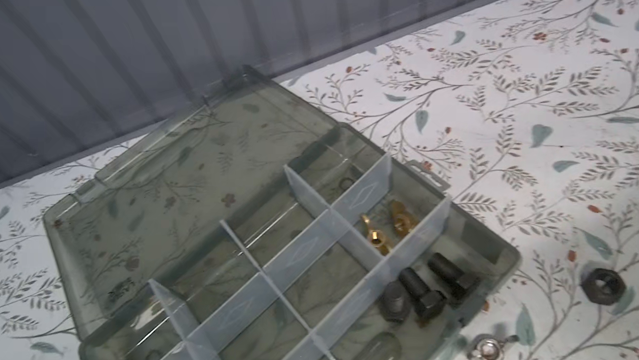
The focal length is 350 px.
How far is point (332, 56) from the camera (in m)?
0.457
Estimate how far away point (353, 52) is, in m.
0.453
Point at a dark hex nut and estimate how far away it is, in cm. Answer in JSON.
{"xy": [603, 286], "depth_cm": 26.7}
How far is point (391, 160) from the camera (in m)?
0.309
